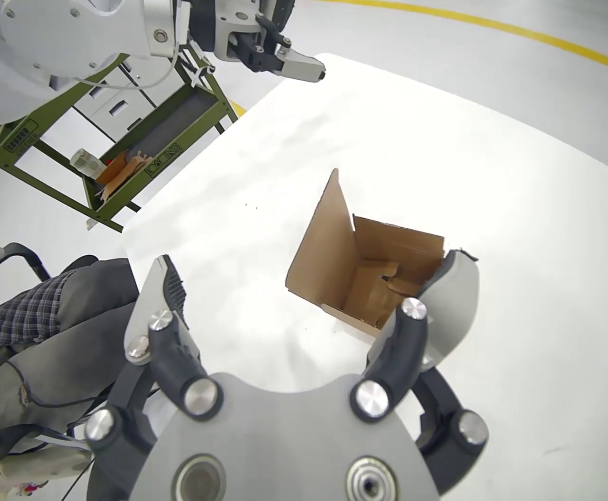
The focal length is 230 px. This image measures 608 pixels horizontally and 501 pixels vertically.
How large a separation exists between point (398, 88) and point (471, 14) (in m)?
1.741

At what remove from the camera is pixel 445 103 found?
1.108 feet

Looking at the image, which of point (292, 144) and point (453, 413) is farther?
point (292, 144)

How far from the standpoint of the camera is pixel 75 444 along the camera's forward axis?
0.531 metres

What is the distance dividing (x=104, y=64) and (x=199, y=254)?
25.9cm

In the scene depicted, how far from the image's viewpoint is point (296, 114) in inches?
16.90

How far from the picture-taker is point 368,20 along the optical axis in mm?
1526

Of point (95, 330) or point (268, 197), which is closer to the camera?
point (268, 197)

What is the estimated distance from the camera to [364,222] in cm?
20.9

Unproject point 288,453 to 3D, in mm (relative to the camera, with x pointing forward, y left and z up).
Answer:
(46, 2, -47)

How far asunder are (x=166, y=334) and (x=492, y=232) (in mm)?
324

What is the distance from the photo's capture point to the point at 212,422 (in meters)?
0.052

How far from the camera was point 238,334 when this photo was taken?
30.1cm

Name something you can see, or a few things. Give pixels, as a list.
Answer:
- carton [333, 257]

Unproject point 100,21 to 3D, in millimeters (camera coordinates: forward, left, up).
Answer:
(157, 156, 171)

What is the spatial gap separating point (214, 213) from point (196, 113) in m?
0.679

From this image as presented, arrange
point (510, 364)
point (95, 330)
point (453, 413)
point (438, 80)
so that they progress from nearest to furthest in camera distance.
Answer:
point (453, 413)
point (510, 364)
point (95, 330)
point (438, 80)

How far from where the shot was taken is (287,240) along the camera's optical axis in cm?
33.1
